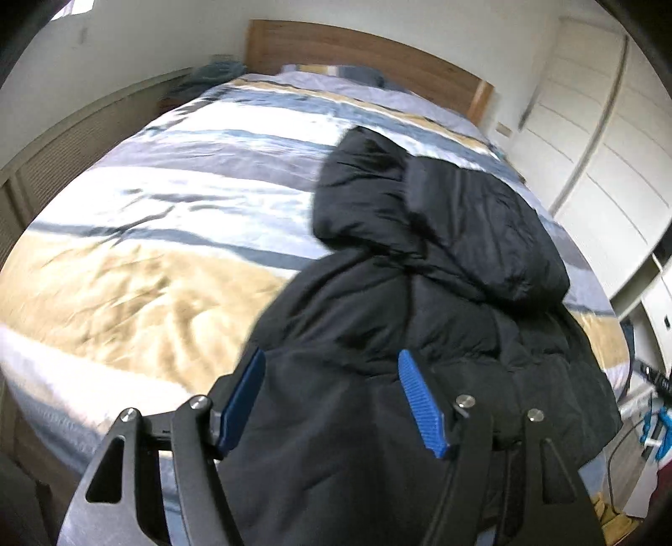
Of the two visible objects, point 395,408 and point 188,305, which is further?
point 188,305

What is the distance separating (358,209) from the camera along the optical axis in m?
0.267

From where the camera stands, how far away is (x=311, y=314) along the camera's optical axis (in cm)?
20.2

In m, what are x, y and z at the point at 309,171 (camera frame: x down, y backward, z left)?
(-0.201, -0.447, 0.043)

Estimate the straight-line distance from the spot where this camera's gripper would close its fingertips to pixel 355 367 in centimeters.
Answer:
4.8

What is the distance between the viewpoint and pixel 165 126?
0.497 metres

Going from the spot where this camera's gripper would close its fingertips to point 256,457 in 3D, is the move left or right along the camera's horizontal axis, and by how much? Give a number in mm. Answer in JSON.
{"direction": "left", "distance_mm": 42}

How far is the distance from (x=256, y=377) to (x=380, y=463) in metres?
0.091

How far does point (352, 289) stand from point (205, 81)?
5.511 feet

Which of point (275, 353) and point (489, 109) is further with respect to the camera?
point (489, 109)

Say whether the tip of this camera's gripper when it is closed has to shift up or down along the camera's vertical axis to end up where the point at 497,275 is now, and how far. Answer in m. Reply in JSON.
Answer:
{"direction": "up", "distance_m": 0.040}

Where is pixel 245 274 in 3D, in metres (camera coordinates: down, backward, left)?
(-0.007, -0.264, 0.092)

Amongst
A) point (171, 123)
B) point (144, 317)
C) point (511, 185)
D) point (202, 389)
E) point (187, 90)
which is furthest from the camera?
point (187, 90)

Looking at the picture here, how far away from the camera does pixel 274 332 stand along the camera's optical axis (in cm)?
19.2

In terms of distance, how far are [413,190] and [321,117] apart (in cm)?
65.3

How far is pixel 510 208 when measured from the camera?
0.832 feet

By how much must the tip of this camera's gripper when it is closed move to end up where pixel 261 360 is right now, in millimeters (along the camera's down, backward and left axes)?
(-1, 26, 30)

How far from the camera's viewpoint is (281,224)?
330mm

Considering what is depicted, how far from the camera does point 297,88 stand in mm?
1081

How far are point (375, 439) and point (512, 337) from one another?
0.610ft

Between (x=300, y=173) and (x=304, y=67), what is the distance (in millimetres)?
1431

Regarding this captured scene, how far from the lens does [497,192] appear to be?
0.284 meters

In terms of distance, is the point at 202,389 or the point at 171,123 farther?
the point at 171,123

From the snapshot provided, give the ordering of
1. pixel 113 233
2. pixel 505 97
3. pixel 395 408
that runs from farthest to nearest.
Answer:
pixel 505 97, pixel 113 233, pixel 395 408

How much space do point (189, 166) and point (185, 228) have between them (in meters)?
0.180

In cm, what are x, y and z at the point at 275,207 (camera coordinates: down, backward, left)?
(-10.3, -34.9, 8.1)

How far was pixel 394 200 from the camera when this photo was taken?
27.8 centimetres
